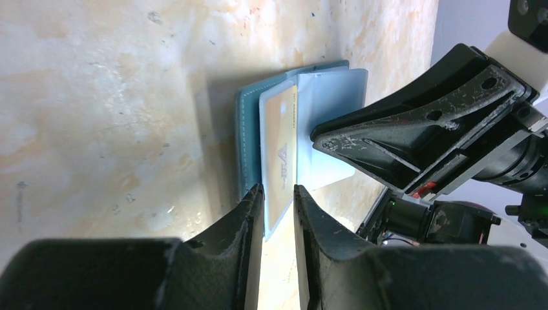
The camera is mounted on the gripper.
Prompt: Estimate the straight-line distance from the gripper tips to the tan credit card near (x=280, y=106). [centimeters] Leave out the unit.
Response: 5.0

